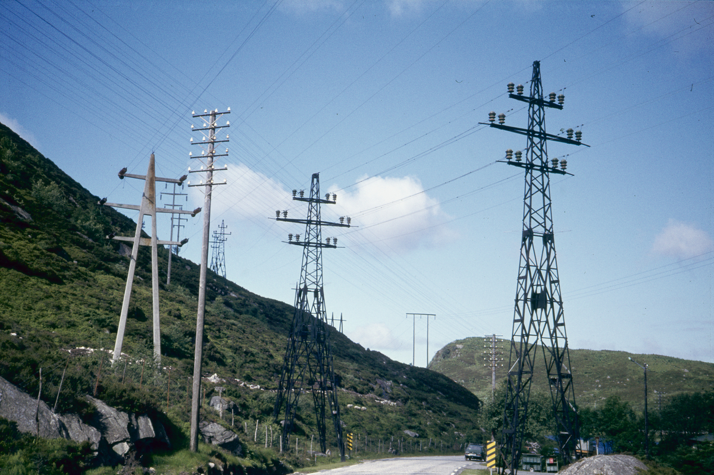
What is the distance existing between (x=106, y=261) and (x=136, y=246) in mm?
24897

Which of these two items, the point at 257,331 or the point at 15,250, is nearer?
the point at 15,250

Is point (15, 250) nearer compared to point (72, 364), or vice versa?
point (72, 364)

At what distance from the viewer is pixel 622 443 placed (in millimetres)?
53000

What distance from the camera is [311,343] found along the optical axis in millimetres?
41188

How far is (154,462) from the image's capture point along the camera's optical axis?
20.0 meters

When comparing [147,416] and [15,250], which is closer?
[147,416]

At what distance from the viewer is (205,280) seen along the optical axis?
2278 centimetres

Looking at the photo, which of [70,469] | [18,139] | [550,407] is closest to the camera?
[70,469]

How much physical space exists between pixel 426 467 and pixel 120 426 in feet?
65.9

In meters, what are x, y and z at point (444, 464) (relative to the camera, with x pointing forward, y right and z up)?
(37.47, 6.16, -16.06)

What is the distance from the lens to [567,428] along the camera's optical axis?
27844 millimetres

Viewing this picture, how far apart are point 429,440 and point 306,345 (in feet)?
90.0

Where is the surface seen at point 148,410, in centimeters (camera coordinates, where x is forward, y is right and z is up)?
(2147, -844, -701)

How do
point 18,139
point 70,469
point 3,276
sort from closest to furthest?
point 70,469, point 3,276, point 18,139

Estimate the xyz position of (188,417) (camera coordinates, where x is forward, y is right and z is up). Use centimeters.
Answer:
(2533, -805, -861)

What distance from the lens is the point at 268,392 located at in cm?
4700

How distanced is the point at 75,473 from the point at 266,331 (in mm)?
57331

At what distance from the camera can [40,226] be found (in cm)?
4547

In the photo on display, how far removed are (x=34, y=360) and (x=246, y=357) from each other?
1477 inches

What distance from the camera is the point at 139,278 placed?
5453 cm

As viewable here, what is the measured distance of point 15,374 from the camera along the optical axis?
16938mm

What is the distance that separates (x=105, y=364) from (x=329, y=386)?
18.5 meters
